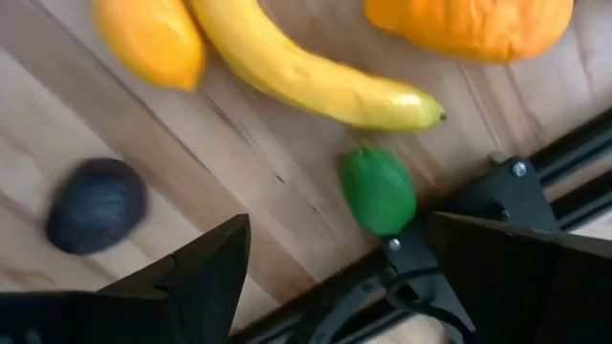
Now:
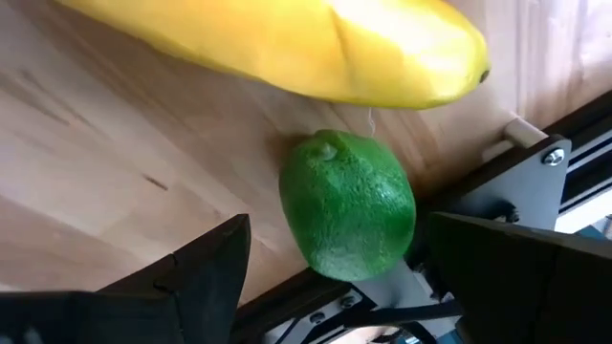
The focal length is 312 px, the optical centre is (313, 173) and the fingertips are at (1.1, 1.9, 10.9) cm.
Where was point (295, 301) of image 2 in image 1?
[348, 277]
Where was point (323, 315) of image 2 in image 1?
[372, 287]
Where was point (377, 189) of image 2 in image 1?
[384, 169]
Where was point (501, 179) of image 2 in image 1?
[487, 186]
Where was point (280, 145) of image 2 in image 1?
[340, 159]
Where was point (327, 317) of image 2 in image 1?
[375, 289]
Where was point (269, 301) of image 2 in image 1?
[333, 277]
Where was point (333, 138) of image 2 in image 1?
[363, 147]
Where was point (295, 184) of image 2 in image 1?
[347, 181]
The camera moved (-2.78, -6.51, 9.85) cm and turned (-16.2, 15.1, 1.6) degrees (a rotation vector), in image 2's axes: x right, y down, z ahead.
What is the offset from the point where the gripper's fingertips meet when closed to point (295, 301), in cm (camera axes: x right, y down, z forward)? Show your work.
Same point in image 1: (348, 277)
Lens distortion: small
With the camera's turn undone = (348, 277) rotated by (16.2, -15.1, -1.6) degrees = (267, 185)
Parallax in y = 185 - 301 = -116 px
Pixels from centre = 185 - 173 = 12 px
Depth = (focal length × move down - pixels from centre × move ahead) / parallax = (312 × (-6.51) - 12 × 9.85) / (-116) = (-2031.12 - 118.2) / (-116) = -2149.32 / (-116) = 18.5 cm
Right of the camera = (x - centre x) × depth / focal length = (295 - 313) × 18.5 / 312 = -1.1 cm
Down from the camera = (y - centre y) × depth / focal length = (301 - 173) × 18.5 / 312 = 7.6 cm
Offset = (right, down, depth) - fingertips = (-1.1, 7.6, 18.5) - (1.1, 1.9, 10.9) = (-2.2, 5.7, 7.6) cm
Is that point where the fingertips would close? no
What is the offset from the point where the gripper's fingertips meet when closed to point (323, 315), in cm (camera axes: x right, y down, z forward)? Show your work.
Same point in image 1: (372, 287)
Lens distortion: small
With the camera's turn undone = (372, 287) rotated by (16.2, -15.1, -1.6) degrees = (289, 192)
Parallax in y = 192 - 315 = -123 px
Pixels from centre = 192 - 173 = 19 px
Depth = (focal length × move down - pixels from centre × move ahead) / parallax = (312 × (-6.51) - 19 × 9.85) / (-123) = (-2031.12 - 187.15) / (-123) = -2218.27 / (-123) = 18.0 cm
Right of the camera = (x - centre x) × depth / focal length = (323 - 313) × 18.0 / 312 = 0.6 cm
Down from the camera = (y - centre y) × depth / focal length = (315 - 173) × 18.0 / 312 = 8.2 cm
Offset = (right, down, depth) - fingertips = (0.6, 8.2, 18.0) - (1.1, 1.9, 10.9) = (-0.5, 6.3, 7.1) cm
Is that point where the fingertips would close? no
